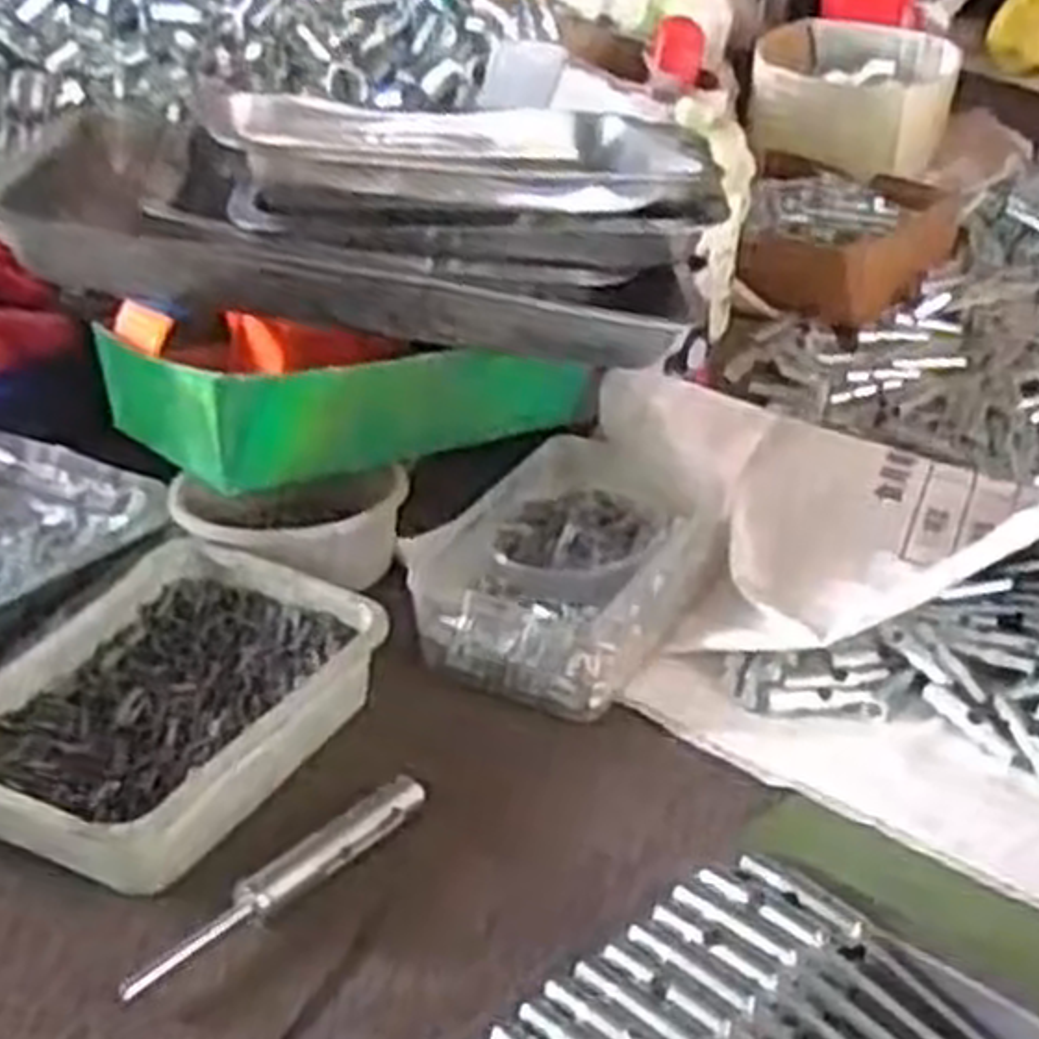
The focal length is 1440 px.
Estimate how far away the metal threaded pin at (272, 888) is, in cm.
55.4
